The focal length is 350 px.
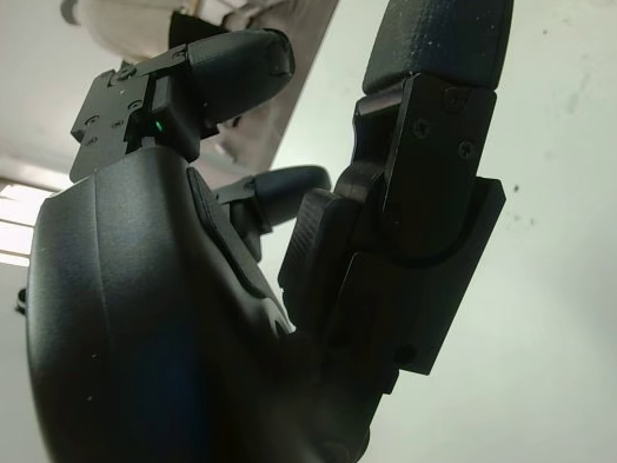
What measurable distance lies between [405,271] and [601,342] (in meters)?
0.145

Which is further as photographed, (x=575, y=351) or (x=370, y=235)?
(x=575, y=351)

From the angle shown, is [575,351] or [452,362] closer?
[575,351]

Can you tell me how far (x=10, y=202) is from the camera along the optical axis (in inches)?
141.64

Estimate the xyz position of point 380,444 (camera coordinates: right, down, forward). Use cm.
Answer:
(5.3, 15.7, 25.5)

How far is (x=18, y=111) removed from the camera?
11.146 feet

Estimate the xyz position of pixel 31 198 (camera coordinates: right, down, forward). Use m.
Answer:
(-3.064, -0.364, 3.769)

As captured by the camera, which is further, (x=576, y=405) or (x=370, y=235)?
(x=576, y=405)

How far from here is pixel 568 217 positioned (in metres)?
0.187

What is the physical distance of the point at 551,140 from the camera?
207 mm

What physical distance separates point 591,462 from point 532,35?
24.7cm

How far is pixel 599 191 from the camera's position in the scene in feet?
0.578

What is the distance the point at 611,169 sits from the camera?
0.174 metres

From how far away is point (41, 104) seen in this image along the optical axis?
11.110ft

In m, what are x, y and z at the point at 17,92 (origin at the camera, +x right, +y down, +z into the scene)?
(-2.814, -1.342, 3.293)

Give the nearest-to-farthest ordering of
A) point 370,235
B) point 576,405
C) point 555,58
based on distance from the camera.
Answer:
point 370,235
point 576,405
point 555,58

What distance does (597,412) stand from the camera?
0.151m

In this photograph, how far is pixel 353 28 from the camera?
607 millimetres

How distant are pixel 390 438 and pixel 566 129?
0.228 metres

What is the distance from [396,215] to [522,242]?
170 mm

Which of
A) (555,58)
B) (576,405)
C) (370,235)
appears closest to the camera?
(370,235)

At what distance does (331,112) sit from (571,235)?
469 millimetres

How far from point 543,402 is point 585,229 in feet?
0.288
